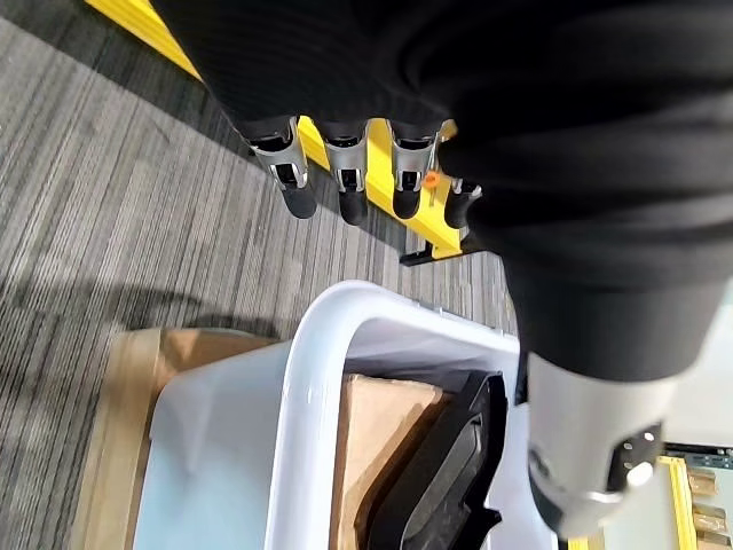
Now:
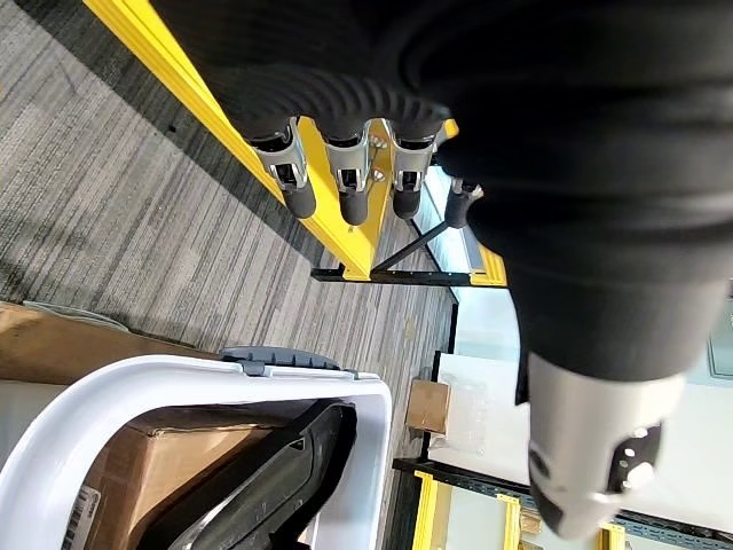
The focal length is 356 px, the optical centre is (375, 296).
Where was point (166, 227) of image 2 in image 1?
[268, 244]
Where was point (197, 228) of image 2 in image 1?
[293, 239]
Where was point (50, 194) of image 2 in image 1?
[173, 234]
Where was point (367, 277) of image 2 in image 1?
[457, 250]
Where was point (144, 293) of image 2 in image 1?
[265, 306]
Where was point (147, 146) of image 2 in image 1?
[236, 174]
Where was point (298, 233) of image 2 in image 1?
[379, 224]
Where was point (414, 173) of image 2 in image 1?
on the gripper
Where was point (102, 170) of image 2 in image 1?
[207, 204]
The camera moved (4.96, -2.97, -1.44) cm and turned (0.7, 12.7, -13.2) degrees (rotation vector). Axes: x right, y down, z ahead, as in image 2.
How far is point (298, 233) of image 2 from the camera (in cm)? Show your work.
Same point in image 1: (379, 224)
Lens distortion: small
Without the rotation = (379, 224) rotated by (-0.7, -12.7, 13.2) degrees = (316, 221)
Disparity in x = 316 - 298 = 18 px
Pixels from centre = 316 - 375 = -59 px
Depth = (focal length * move right - pixels from centre * move ahead) / disparity = (356 * 4.96 - (-59) * (-1.44)) / 18 = (1765.76 - 84.96) / 18 = 1680.8 / 18 = 93.4 cm
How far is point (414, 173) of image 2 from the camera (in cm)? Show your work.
Same point in image 1: it moves with the camera, so can't triangulate
Estimated depth ~ 16.0 cm
